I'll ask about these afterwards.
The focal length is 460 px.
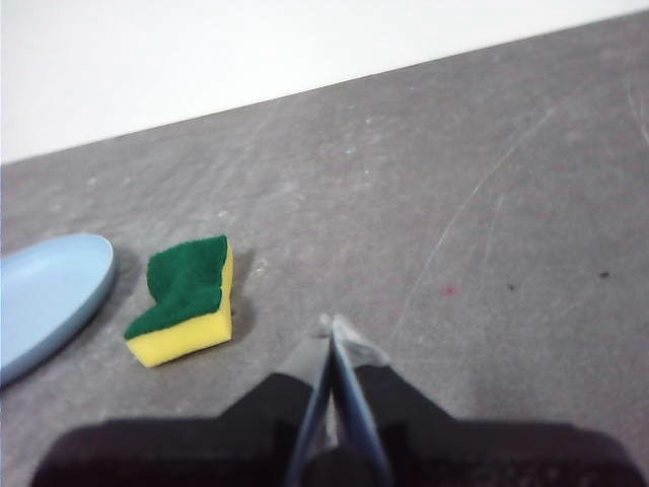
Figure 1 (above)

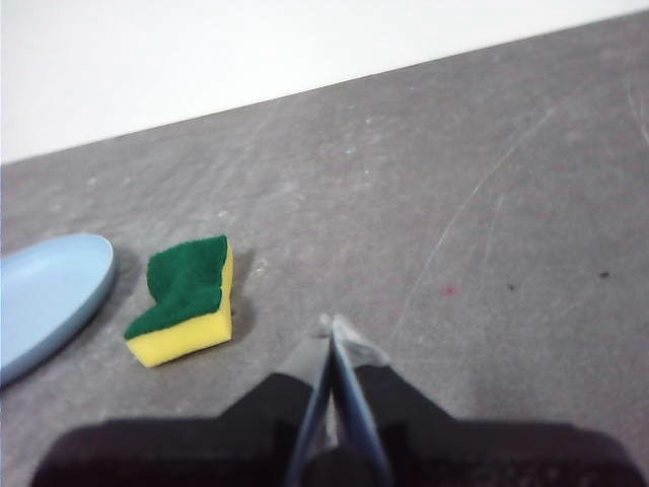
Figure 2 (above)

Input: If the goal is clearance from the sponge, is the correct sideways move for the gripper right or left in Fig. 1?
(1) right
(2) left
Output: 1
